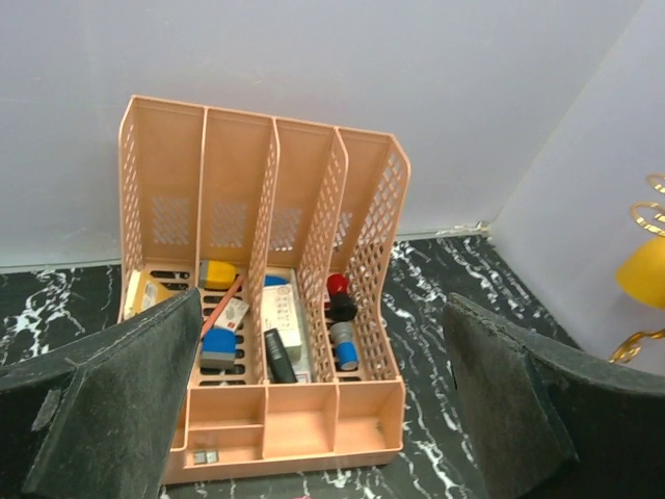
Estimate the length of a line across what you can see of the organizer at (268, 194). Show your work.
Actual size ≈ 41.1 cm
Opposite edges: (264, 115), (264, 474)
Size in the image = 474 − 115 = 359 px
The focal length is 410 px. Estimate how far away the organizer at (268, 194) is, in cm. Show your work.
Depth = focal length × actual size ÷ size in the image = 410 × 41.1 ÷ 359 = 46.9 cm
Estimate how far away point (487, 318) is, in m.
0.112
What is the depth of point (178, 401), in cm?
12.5
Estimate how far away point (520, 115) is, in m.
0.764
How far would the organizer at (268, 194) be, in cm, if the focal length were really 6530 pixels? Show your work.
Depth = focal length × actual size ÷ size in the image = 6530 × 41.1 ÷ 359 = 747.6 cm
